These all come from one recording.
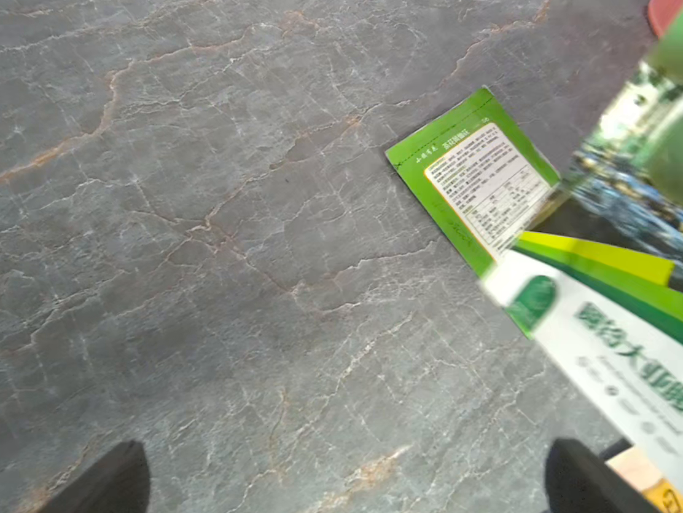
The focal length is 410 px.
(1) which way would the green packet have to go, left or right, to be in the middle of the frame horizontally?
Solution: Left.
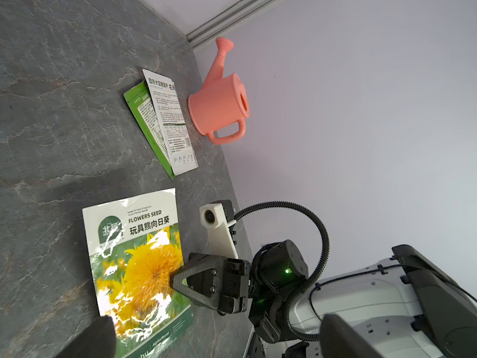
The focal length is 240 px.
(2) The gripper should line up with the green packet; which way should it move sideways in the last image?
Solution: Left.
